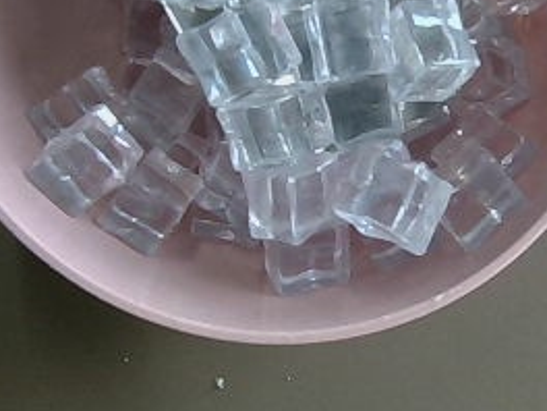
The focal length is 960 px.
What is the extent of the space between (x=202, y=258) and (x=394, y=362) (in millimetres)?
90

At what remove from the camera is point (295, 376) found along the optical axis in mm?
356

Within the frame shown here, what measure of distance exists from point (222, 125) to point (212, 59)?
0.019 m

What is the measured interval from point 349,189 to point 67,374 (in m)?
0.144

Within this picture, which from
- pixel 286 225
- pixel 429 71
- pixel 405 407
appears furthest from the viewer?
pixel 405 407

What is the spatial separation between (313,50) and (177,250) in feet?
0.272

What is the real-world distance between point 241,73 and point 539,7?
4.21 inches

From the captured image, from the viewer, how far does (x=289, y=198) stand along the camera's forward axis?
0.917ft

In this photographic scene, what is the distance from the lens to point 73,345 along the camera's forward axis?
35.9 centimetres

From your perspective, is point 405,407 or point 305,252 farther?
point 405,407

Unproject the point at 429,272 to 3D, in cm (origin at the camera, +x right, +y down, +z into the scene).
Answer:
(4.6, 2.0, 27.9)

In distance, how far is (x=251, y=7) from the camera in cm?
26.9

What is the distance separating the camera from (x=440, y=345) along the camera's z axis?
1.164 feet

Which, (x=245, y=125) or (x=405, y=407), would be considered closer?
(x=245, y=125)

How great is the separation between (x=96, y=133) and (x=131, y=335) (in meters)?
0.094

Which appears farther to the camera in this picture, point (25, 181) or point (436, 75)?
point (25, 181)

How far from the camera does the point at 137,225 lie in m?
0.302

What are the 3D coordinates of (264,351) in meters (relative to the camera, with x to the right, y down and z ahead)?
(-0.003, 0.054, 0.357)

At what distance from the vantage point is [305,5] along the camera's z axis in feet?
0.871

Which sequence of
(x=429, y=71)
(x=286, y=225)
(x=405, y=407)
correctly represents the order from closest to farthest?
(x=429, y=71)
(x=286, y=225)
(x=405, y=407)

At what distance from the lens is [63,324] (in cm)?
35.9

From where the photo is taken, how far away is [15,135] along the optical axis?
296 millimetres

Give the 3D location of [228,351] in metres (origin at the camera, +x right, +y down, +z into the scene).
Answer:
(-0.016, 0.054, 0.357)
